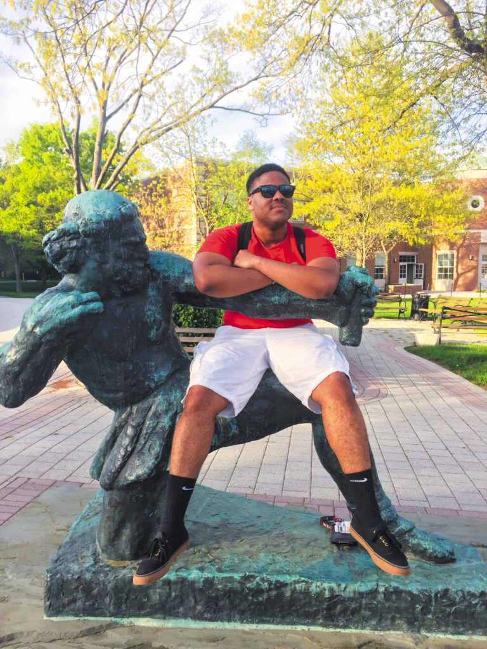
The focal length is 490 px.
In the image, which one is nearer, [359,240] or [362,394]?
[362,394]

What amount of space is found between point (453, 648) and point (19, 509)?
100.0 inches

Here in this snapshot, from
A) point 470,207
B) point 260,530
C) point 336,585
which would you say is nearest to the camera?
point 336,585

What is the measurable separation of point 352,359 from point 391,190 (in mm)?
10085

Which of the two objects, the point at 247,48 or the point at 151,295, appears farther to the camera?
the point at 247,48

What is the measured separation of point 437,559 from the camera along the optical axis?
2.03m

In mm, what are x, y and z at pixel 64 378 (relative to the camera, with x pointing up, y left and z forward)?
(-842, 2815, 7758)

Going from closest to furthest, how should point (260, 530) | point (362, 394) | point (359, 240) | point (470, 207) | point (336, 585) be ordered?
point (336, 585), point (260, 530), point (362, 394), point (359, 240), point (470, 207)

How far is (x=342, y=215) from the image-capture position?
18.8 meters

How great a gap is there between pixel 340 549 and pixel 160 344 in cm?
118

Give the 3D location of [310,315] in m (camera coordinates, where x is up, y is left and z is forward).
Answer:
(0.04, -0.28, 2.04)

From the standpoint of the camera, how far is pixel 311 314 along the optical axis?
6.68ft

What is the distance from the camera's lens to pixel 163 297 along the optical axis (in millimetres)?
2059

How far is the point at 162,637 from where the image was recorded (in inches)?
72.0

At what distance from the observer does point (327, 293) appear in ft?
6.11

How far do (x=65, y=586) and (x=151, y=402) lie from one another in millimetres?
767

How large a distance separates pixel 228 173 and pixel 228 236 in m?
14.3

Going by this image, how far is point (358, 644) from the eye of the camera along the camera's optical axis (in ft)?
5.91

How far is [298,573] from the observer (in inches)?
75.2

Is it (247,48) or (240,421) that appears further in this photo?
(247,48)

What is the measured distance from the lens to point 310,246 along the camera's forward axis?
6.77ft

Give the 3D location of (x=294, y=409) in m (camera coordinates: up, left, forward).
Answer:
(-0.36, -0.21, 2.07)

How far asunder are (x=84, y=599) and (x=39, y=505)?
1.17 metres
